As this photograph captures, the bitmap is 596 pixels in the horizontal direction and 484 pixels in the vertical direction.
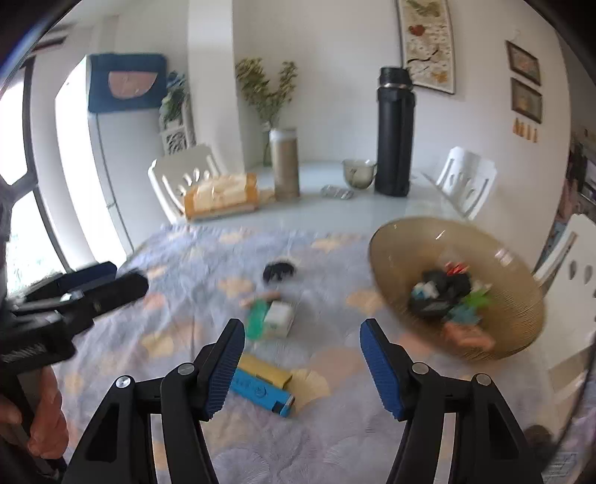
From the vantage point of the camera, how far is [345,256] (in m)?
0.376

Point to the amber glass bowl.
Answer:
(458, 286)

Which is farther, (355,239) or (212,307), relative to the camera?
(355,239)

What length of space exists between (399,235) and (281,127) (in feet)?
2.878

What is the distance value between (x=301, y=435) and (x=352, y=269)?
0.248 m

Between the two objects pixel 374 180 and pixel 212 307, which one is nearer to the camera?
pixel 212 307

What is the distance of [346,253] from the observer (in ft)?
1.257

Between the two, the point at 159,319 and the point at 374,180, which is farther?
the point at 374,180

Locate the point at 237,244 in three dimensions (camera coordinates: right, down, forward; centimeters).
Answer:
(-11.8, -3.3, 42.2)

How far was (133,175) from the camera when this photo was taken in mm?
830

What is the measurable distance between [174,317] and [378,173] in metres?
0.621

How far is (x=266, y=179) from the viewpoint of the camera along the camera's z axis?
79.1cm

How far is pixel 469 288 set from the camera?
0.237 meters

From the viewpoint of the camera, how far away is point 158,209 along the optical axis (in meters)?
1.022

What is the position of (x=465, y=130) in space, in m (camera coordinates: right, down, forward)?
(0.782, -0.621, 0.737)

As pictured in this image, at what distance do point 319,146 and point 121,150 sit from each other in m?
0.941

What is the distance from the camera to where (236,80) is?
2.267 feet

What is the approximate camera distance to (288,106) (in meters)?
0.860
